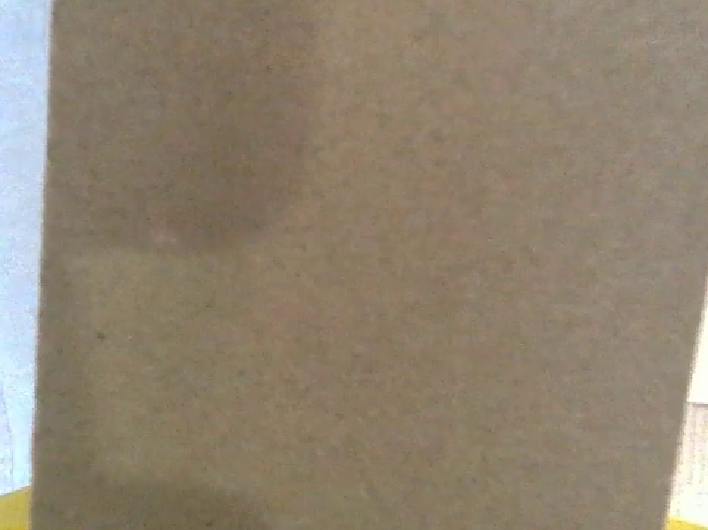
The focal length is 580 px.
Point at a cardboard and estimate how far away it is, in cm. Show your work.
Position in the image: (387, 178)
Edges: (43, 273), (705, 273)
Span in the image = 705 − 43 = 662 px
Real span ≈ 4.9 cm
Depth = focal length × real span ÷ span in the image = 580 × 4.9 ÷ 662 = 4.3 cm
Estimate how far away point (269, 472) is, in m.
0.04
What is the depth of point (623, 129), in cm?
4.0
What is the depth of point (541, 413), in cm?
4.3
